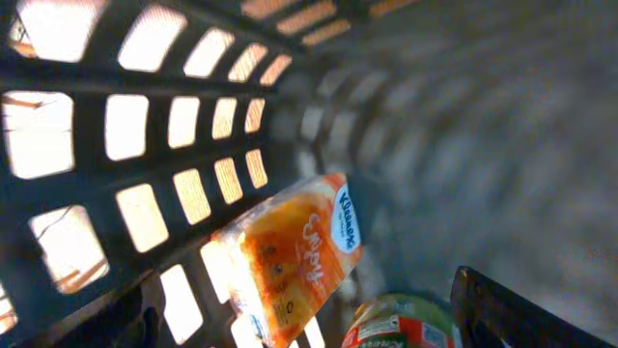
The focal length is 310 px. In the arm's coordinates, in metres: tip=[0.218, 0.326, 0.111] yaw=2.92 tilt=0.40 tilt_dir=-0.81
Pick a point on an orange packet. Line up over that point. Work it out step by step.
Orange packet: pixel (294, 256)
Where the gripper would land: (357, 207)
Gap right in the image ≈ -0.016 m
Gap up in the image ≈ -0.007 m
Image right, in the arm's axes = (cos(yaw), sin(yaw)) = (cos(2.92), sin(2.92)) = (-0.976, 0.220)
Image up, in the arm's axes = (-sin(yaw), cos(yaw)) = (-0.220, -0.976)
Move = gap right * image right + gap up * image up = -0.016 * (-0.976, 0.220) + (-0.007) * (-0.220, -0.976) = (0.017, 0.003) m
Goal = tip + move = (0.218, 0.326) + (0.017, 0.003) = (0.235, 0.329) m
Distance to move = sqrt(0.017^2 + 0.003^2) = 0.017 m
Lined up before the move (within 0.02 m)? 0.017 < 0.02, so yes
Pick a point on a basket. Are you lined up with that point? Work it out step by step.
Basket: pixel (193, 126)
Where the gripper would land: (357, 207)
Gap right in the image ≈ -0.055 m
Gap up in the image ≈ 0.045 m
Image right, in the arm's axes = (cos(yaw), sin(yaw)) = (cos(2.92), sin(2.92)) = (-0.976, 0.220)
Image up, in the arm's axes = (-sin(yaw), cos(yaw)) = (-0.220, -0.976)
Move = gap right * image right + gap up * image up = -0.055 * (-0.976, 0.220) + 0.045 * (-0.220, -0.976) = (0.044, -0.056) m
Goal = tip + move = (0.218, 0.326) + (0.044, -0.056) = (0.262, 0.270) m
Distance to move = sqrt(0.044^2 + (-0.056)^2) = 0.071 m
Lined up (within 0.02 m)? 0.071 >= 0.02, so no
